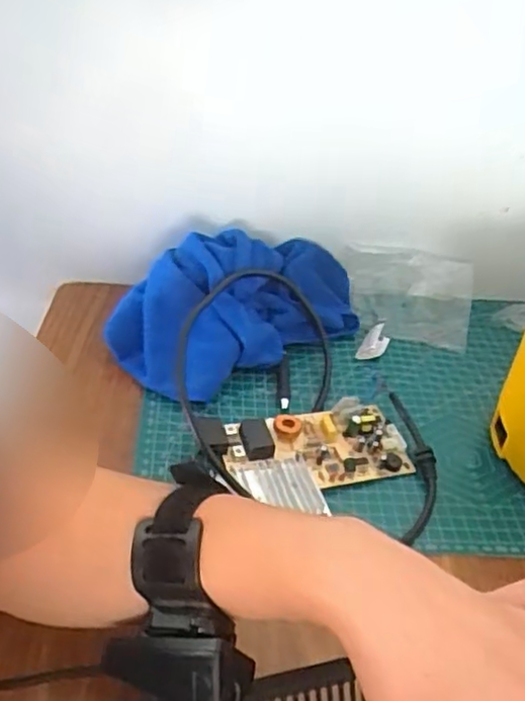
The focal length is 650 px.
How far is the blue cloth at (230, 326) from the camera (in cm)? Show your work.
Edge pixels: (115, 360), (334, 257)
Real size ≈ 21.5 cm
Apparent size = √((334 - 115)² + (360 - 257)²) = 242 px
Depth = focal length · real size / apparent size = 650 · 21.5 / 242 = 57.7 cm
